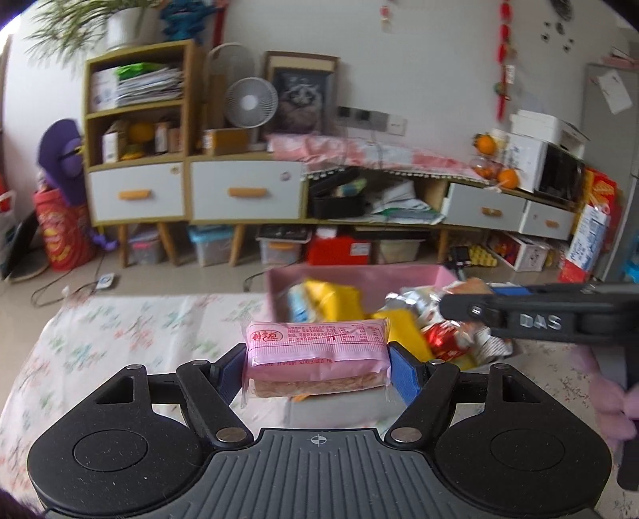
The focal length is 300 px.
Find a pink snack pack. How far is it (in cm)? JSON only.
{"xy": [282, 352], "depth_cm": 12.7}
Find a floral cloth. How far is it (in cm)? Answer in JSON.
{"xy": [96, 335], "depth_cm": 27.4}
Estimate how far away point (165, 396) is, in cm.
8.4
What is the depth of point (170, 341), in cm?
29.1
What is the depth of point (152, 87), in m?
0.66
